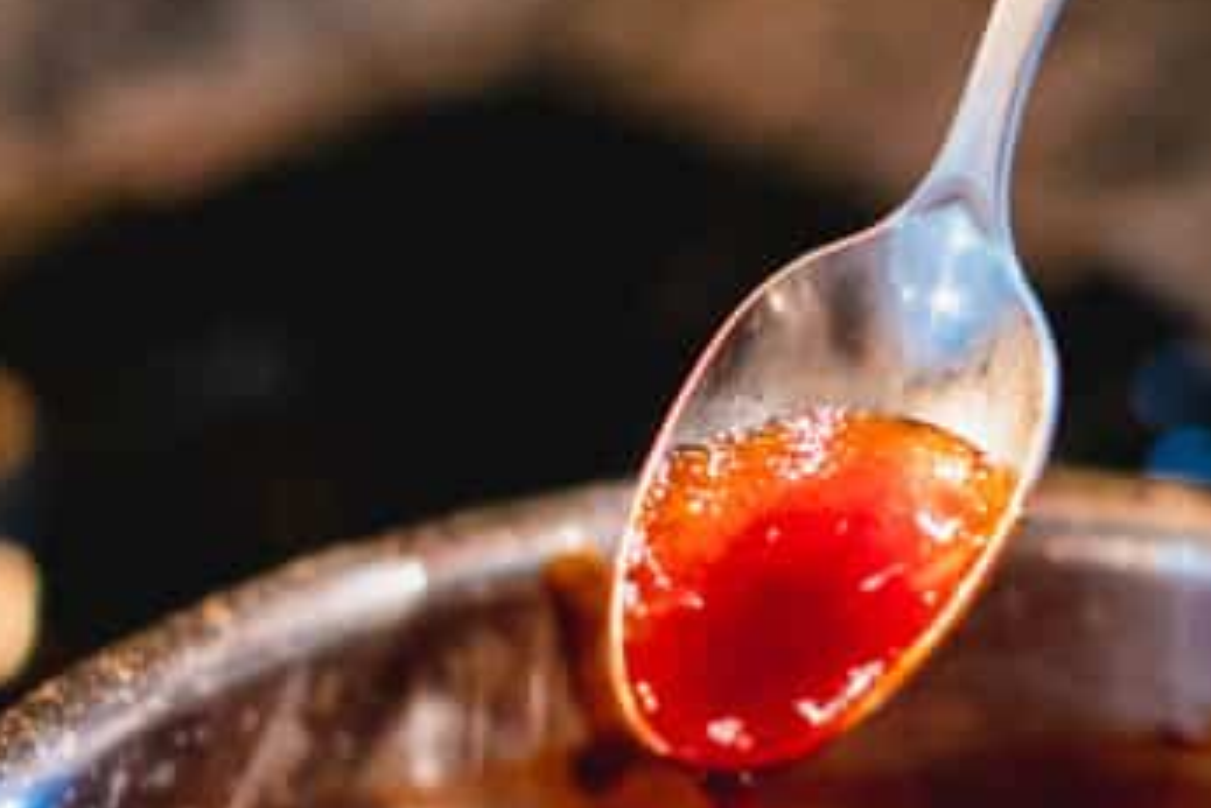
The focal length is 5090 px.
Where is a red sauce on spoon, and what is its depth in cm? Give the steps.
Location: (792, 589)
Edge pixels: (684, 764), (908, 424)
Span in pixels = √((908 − 684)² + (764 − 424)²) = 407 px
Actual span ≈ 3.4 cm
Distance = focal length × actual span ÷ span in pixels = 5090 × 3.4 ÷ 407 = 42.5 cm
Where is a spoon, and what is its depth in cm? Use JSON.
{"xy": [901, 313], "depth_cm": 44.0}
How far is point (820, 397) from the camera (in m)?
0.441
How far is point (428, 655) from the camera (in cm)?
44.5
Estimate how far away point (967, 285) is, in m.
0.436
